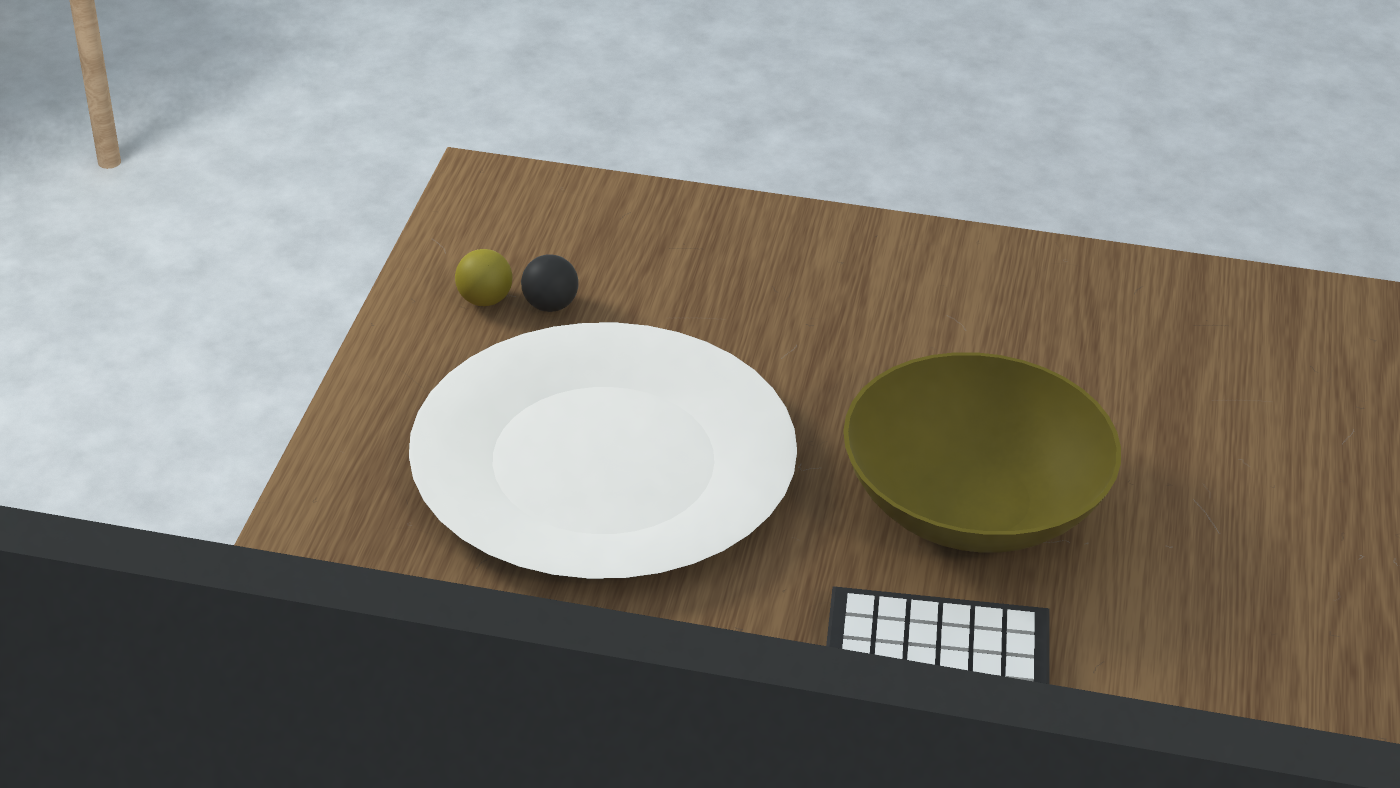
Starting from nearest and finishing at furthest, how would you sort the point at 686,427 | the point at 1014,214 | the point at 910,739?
1. the point at 910,739
2. the point at 686,427
3. the point at 1014,214

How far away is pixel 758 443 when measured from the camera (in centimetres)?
146.6

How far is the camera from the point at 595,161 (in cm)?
284.4

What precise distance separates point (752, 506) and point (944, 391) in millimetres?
159

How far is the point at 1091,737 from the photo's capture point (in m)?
0.694

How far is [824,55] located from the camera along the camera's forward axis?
10.006 ft

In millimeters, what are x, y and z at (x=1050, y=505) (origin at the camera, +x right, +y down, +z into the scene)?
(221, 70, 1436)

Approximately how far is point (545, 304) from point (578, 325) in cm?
3.4

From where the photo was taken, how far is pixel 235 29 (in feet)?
10.050

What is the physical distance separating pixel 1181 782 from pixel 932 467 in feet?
2.532

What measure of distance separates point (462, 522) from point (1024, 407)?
37.2 cm

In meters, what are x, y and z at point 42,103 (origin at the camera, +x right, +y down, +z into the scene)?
(-0.841, -0.372, 2.913)

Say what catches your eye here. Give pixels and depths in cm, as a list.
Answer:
- bowl (981, 450): 147.7 cm
- ball (549, 283): 155.9 cm

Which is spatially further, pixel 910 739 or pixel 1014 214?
pixel 1014 214

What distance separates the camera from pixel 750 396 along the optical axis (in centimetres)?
149.9

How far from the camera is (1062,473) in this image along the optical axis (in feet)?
4.755

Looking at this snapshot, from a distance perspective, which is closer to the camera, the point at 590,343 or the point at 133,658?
the point at 133,658

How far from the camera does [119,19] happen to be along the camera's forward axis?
3.076 metres
